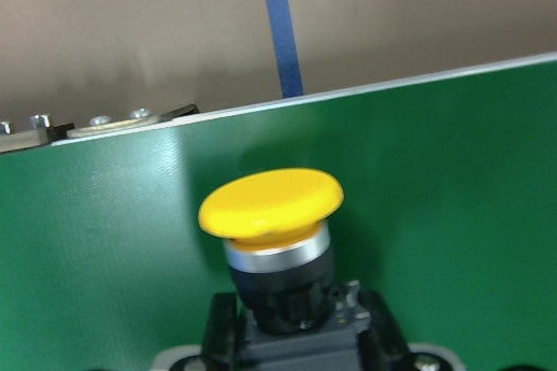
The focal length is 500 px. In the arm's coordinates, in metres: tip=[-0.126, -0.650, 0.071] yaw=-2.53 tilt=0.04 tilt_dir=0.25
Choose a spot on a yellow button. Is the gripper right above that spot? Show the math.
Yellow button: pixel (275, 208)
Where the gripper would land: (303, 321)
Error right in the picture ≈ -0.007 m
Error up in the picture ≈ 0.042 m
Picture right, in the arm's axes = (cos(yaw), sin(yaw)) = (cos(-2.53), sin(-2.53)) = (-0.819, -0.574)
Picture up, in the arm's axes = (-sin(yaw), cos(yaw)) = (0.574, -0.819)
Move = error right · picture right + error up · picture up = -0.007 · (-0.819, -0.574) + 0.042 · (0.574, -0.819) = (0.030, -0.030) m
Goal = tip + move = (-0.126, -0.650) + (0.030, -0.030) = (-0.096, -0.680) m
Distance to move = √(0.030² + (-0.030)²) = 0.042 m
Lined up (within 0.02 m)? 0.042 ≥ 0.02, so no
